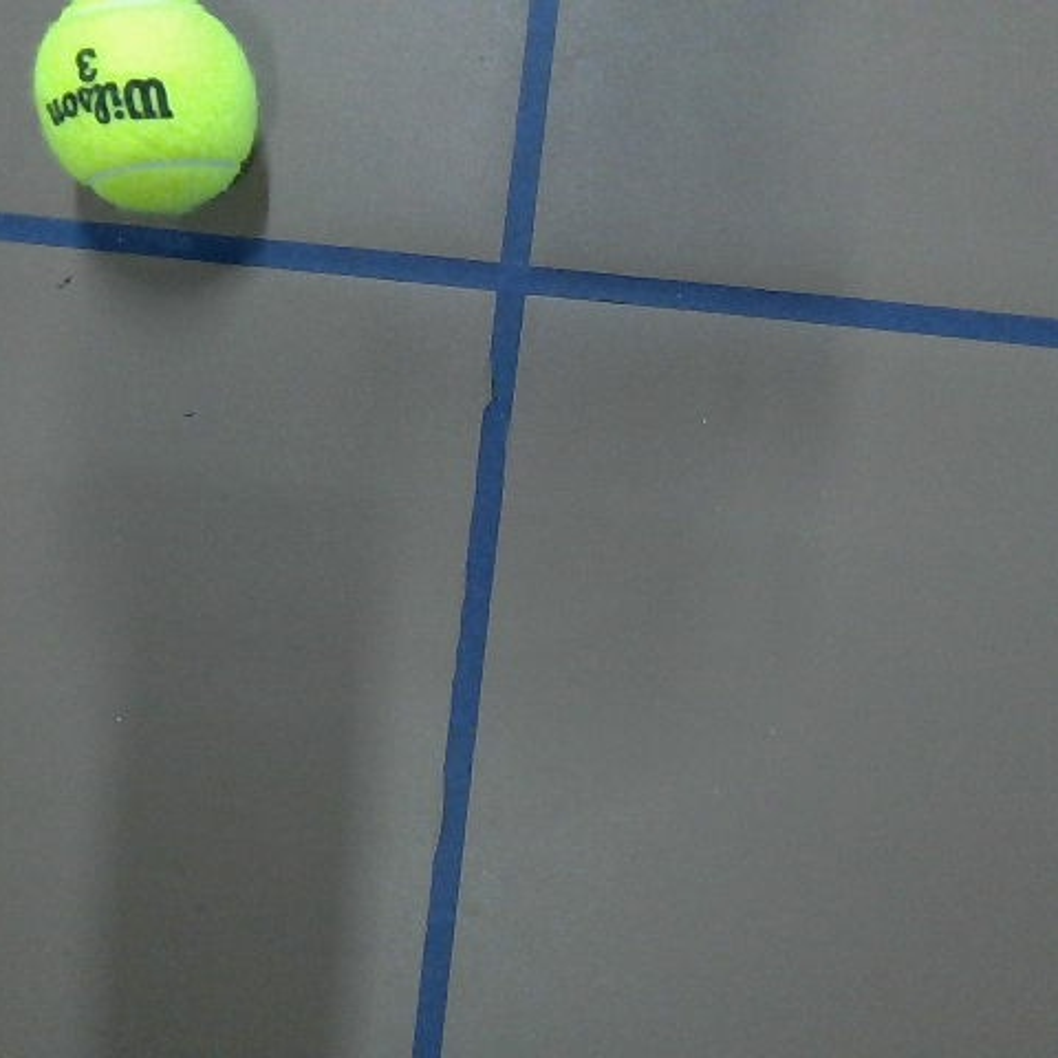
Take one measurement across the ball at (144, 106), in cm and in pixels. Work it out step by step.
Actual size ≈ 6.5 cm
Endpoints: (38, 106), (256, 106)
Size in the image = 256 - 38 = 218 px
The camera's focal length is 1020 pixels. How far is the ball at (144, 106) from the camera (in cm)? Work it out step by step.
Depth = focal length × actual size / size in the image = 1020 × 6.5 / 218 = 30.4 cm
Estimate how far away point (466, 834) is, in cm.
36.2
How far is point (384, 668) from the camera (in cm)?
36.2
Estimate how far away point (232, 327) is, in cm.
36.2
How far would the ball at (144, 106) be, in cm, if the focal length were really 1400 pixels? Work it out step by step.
Depth = focal length × actual size / size in the image = 1400 × 6.5 / 218 = 41.7 cm
